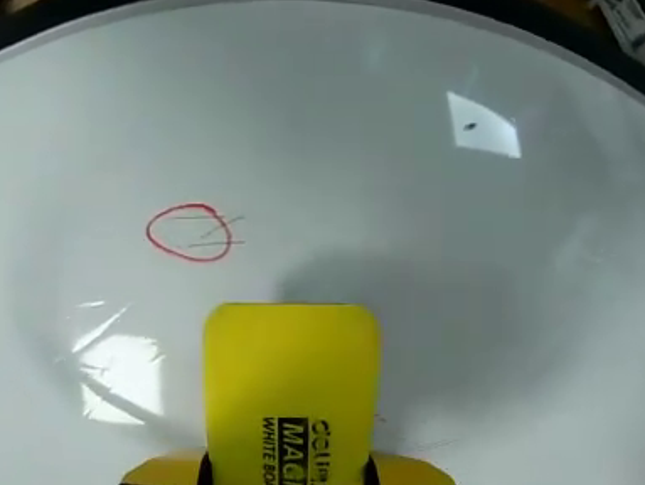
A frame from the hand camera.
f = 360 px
Input: Depth estimate for the eraser at (292, 413), please.
Options: 79 mm | 37 mm | 54 mm
Output: 79 mm
Input: Estimate the camera's range to pixel (536, 209).
Options: 173 mm | 91 mm
Output: 173 mm
Input: Is pixel (442, 15) nearer to the camera than pixel (298, 221), or the other way round?
Options: pixel (442, 15) | pixel (298, 221)
Output: pixel (298, 221)
